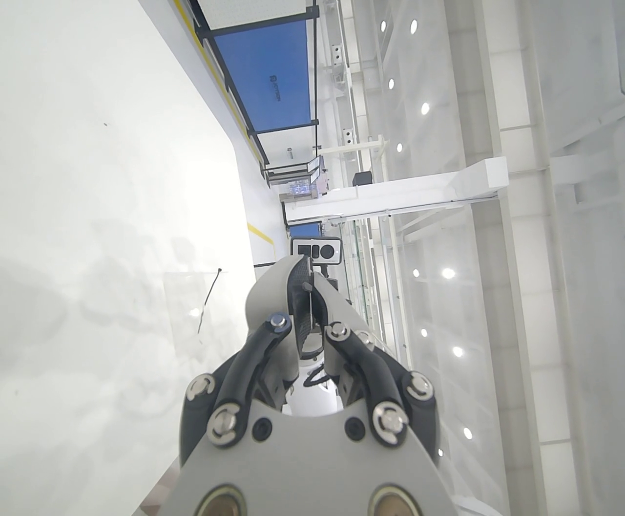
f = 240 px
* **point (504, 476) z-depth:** 11.0 ft.
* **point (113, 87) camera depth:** 0.7 ft.
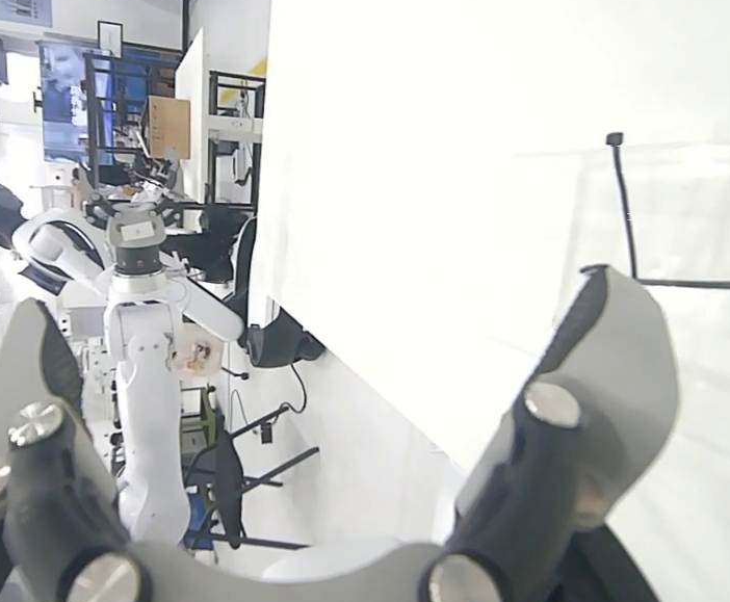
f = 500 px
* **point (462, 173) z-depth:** 1.1 ft.
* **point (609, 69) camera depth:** 0.8 ft.
